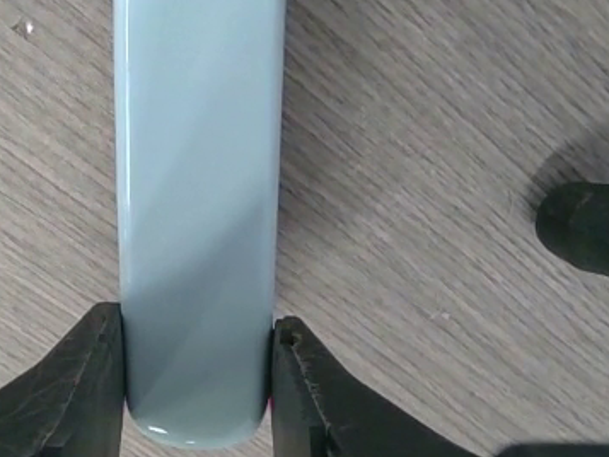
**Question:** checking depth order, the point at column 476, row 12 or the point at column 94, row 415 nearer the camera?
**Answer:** point at column 94, row 415

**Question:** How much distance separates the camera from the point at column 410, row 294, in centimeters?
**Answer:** 18.5

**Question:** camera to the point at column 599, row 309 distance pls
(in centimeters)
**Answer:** 19.0

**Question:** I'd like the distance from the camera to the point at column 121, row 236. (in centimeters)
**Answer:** 13.0

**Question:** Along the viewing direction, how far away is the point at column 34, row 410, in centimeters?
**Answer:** 8.6

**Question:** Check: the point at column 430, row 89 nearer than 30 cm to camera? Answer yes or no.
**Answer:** yes

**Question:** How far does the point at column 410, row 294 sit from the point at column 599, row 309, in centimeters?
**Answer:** 4.7

